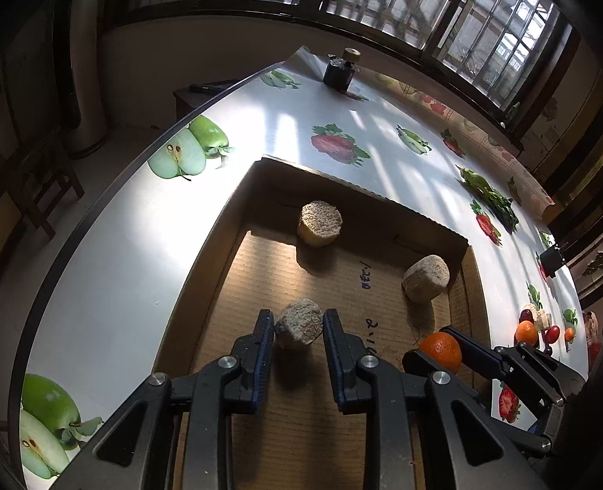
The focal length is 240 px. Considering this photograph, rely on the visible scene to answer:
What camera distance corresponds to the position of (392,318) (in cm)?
15.9

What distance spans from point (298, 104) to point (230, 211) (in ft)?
0.853

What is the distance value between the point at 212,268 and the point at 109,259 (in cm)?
6.9

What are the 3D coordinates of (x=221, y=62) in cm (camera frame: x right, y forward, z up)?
(-40.3, 90.5, 93.6)

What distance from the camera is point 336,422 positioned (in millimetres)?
110

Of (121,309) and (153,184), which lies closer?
(121,309)

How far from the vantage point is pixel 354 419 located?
4.43 inches

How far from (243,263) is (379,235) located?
0.112m

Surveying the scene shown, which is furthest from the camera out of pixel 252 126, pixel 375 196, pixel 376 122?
pixel 376 122

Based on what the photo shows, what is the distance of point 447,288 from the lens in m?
0.191

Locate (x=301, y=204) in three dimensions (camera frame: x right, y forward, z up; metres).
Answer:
(0.000, 0.182, 0.031)

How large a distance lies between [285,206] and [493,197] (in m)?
0.396

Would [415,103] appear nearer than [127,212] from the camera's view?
No

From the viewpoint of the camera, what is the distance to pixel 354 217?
185mm

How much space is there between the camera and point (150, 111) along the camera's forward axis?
3.744 feet

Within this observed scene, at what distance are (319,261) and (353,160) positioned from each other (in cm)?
15.1

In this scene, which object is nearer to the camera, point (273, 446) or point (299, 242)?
point (273, 446)

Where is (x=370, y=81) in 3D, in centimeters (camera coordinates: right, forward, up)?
(15.9, 44.0, 37.9)

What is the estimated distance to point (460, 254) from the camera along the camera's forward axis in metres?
0.190

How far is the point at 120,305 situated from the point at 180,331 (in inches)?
1.89

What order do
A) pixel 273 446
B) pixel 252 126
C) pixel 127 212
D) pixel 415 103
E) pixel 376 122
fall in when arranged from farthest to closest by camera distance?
1. pixel 415 103
2. pixel 376 122
3. pixel 252 126
4. pixel 127 212
5. pixel 273 446

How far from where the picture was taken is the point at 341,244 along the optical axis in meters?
0.181

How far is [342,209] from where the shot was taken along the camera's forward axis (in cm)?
18.1
